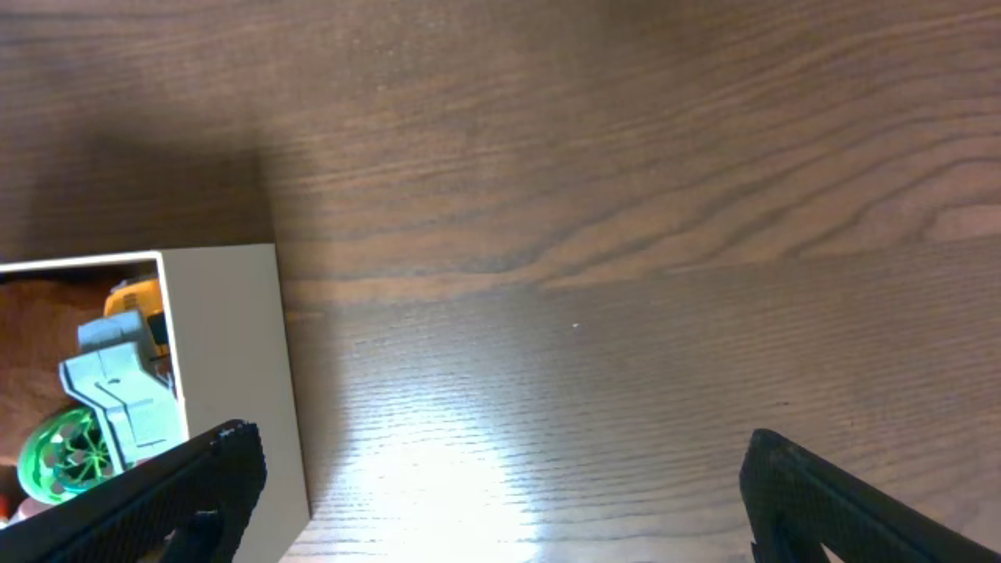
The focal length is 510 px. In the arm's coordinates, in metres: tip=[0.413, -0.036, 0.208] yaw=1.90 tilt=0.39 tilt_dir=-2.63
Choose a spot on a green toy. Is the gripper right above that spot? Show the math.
Green toy: pixel (64, 462)
Going straight down, the gripper lands at: (523, 318)
Gap right in the picture ≈ -0.237 m
Gap up in the picture ≈ -0.071 m
Picture right, in the arm's axes = (cos(yaw), sin(yaw)) = (cos(1.90), sin(1.90)) = (-0.323, 0.946)
Picture up, in the arm's axes = (-sin(yaw), cos(yaw)) = (-0.946, -0.323)
Move = gap right × picture right + gap up × picture up = -0.237 × (-0.323, 0.946) + (-0.071) × (-0.946, -0.323) = (0.144, -0.201) m
Goal = tip + move = (0.413, -0.036) + (0.144, -0.201) = (0.557, -0.237) m
Length of the move = √(0.144² + (-0.201)²) = 0.247 m
Lined up (within 0.02 m)? 0.247 ≥ 0.02, so no
